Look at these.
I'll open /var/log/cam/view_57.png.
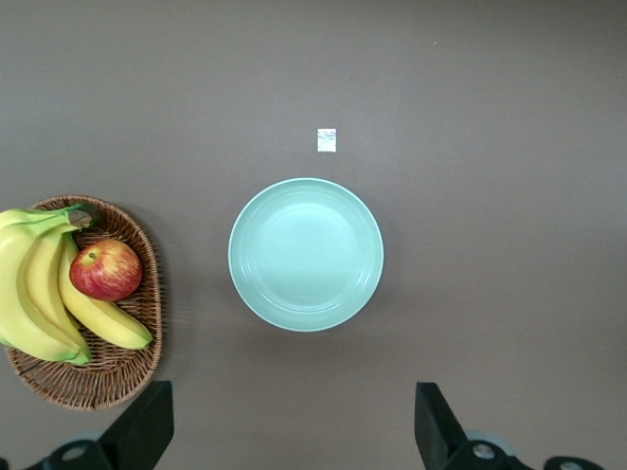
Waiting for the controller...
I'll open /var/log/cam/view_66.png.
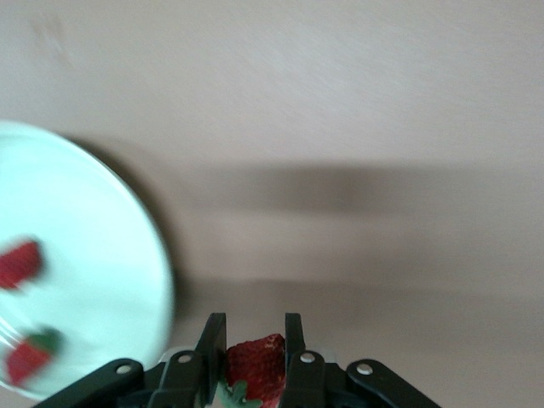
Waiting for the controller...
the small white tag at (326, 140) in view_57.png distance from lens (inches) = 21.1
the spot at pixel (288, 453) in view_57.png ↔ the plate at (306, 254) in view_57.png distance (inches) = 11.2
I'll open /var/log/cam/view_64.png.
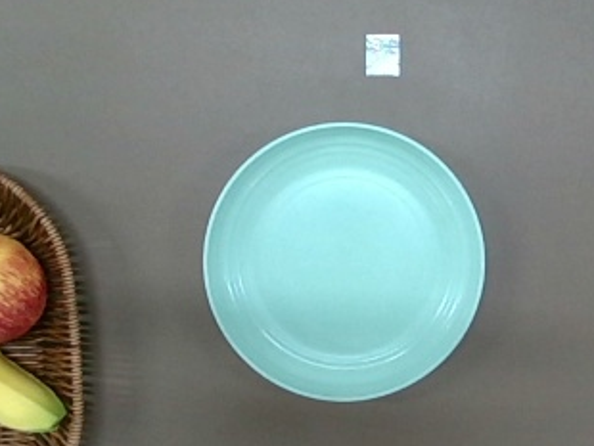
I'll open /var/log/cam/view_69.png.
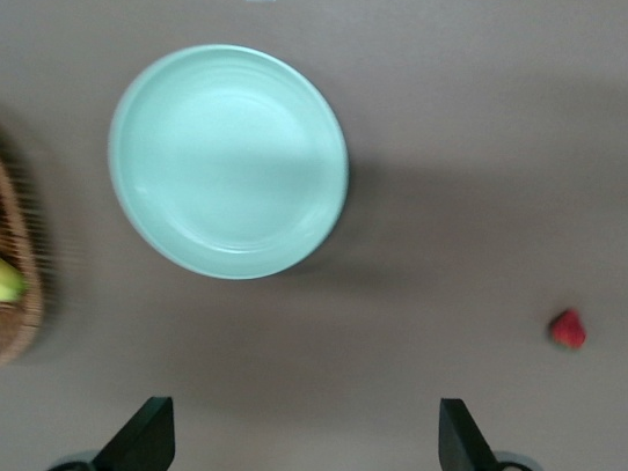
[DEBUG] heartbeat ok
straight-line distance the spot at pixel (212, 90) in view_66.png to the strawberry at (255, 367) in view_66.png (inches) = 6.1
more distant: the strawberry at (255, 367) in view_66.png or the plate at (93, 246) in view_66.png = plate
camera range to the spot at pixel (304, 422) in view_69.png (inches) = 19.4
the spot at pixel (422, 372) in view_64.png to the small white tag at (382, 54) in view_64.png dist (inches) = 9.1
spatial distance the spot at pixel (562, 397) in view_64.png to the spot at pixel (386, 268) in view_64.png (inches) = 6.5
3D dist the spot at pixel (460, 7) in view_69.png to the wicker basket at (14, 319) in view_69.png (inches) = 19.7
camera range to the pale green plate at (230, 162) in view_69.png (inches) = 15.8
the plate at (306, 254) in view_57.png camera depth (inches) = 21.4
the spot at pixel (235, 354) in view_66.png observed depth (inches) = 5.6
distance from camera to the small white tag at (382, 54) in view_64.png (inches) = 21.0
